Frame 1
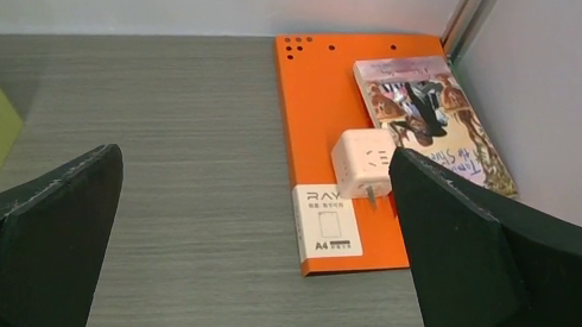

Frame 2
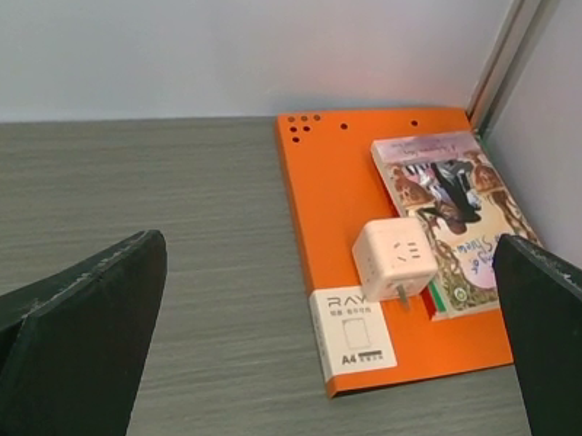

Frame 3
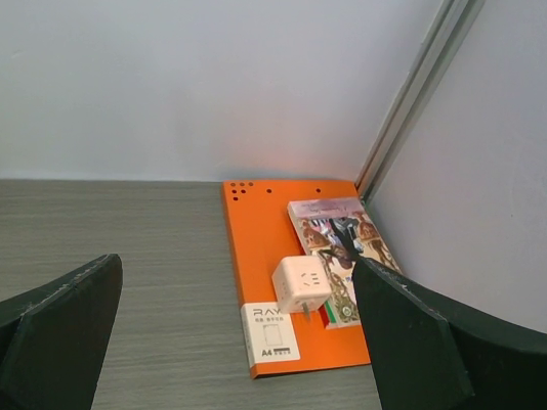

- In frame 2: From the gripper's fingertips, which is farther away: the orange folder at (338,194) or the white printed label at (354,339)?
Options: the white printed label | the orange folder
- the orange folder
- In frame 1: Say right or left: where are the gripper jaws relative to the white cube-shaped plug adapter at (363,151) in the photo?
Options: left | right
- left
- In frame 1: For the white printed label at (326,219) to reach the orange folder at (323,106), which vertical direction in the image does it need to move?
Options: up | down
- up
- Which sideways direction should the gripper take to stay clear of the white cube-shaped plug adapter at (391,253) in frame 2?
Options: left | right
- left
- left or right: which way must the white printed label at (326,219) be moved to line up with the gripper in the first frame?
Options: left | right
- left
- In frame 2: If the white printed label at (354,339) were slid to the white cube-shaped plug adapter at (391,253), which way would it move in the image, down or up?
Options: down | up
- up
